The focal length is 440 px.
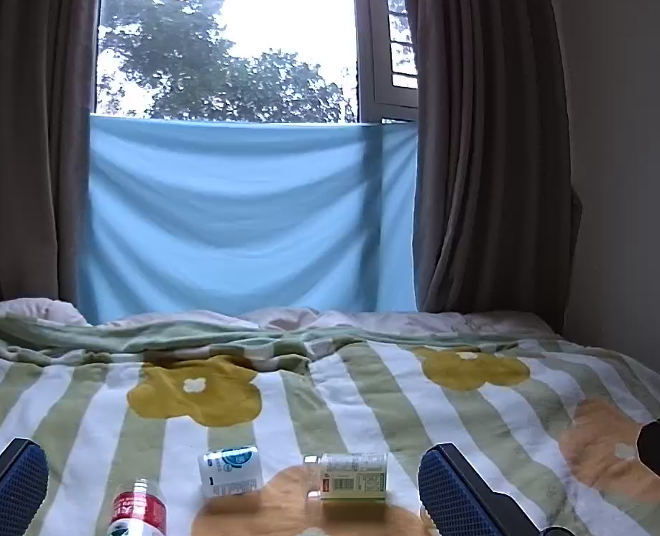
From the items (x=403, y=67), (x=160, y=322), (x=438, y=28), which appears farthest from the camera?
(x=403, y=67)

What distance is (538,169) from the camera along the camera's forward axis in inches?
55.09

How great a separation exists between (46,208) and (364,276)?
1007 mm

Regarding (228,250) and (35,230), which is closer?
(35,230)

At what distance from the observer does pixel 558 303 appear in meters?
1.45

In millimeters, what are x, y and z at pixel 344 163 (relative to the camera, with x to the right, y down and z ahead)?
(56, -339, 1418)

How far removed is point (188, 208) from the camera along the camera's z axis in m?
1.30

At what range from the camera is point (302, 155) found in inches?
54.19

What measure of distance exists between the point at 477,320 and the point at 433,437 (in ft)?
2.28

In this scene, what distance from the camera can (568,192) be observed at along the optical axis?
4.522 feet

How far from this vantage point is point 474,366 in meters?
0.87

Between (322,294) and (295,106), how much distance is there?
2.057 ft

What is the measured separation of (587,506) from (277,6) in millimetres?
1557

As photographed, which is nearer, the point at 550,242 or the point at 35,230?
the point at 35,230

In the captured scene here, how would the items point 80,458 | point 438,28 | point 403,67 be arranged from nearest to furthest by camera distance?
point 80,458 < point 438,28 < point 403,67

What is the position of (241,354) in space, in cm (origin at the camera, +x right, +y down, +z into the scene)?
(-17.3, 17.1, 85.3)

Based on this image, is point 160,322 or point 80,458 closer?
point 80,458

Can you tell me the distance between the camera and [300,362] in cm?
88.6

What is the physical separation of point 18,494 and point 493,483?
2.053 feet

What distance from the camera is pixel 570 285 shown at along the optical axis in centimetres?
142.3

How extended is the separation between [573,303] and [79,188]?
64.17 inches

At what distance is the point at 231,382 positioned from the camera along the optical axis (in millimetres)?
778

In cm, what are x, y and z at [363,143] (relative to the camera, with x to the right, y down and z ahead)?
(12.0, -40.9, 142.5)
